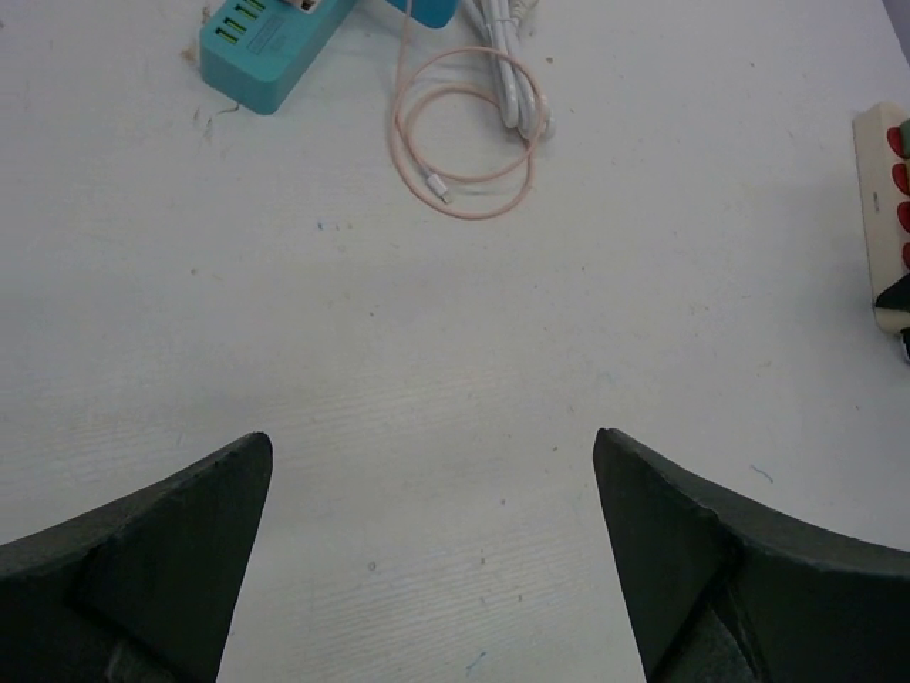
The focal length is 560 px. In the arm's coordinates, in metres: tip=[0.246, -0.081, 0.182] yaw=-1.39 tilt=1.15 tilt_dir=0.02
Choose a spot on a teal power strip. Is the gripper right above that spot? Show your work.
Teal power strip: at (258, 43)
Spot straight below the gripper: (338, 472)
Error right in the image ≈ -0.066 m
Error up in the image ≈ 0.243 m
Image right, in the arm's axes = (cos(yaw), sin(yaw)) = (cos(-1.39), sin(-1.39)) = (0.180, -0.984)
Image up, in the arm's axes = (-sin(yaw), cos(yaw)) = (0.984, 0.180)
Move = error right × image right + error up × image up = -0.066 × (0.180, -0.984) + 0.243 × (0.984, 0.180) = (0.227, 0.109) m
Goal = tip + move = (0.246, -0.081) + (0.227, 0.109) = (0.473, 0.028) m
Length of the move = √(0.227² + 0.109²) = 0.252 m
Lined up (within 0.02 m)? 0.252 ≥ 0.02, so no
